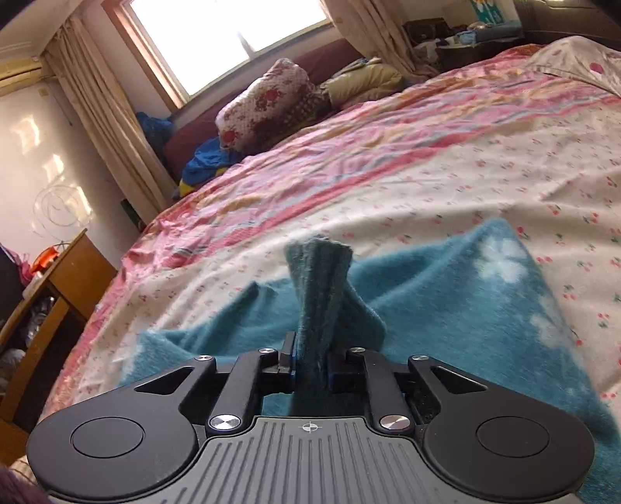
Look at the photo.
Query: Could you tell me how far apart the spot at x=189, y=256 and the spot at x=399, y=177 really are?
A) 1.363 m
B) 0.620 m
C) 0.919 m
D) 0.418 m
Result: D
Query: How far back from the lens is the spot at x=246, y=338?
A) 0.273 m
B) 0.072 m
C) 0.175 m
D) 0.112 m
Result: A
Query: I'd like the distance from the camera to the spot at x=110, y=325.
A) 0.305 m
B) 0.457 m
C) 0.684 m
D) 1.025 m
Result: B
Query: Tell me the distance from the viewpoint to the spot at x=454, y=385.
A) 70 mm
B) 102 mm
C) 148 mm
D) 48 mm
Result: A
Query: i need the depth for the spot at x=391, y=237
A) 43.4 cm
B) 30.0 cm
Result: B
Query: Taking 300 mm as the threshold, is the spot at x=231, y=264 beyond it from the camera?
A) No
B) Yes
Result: B
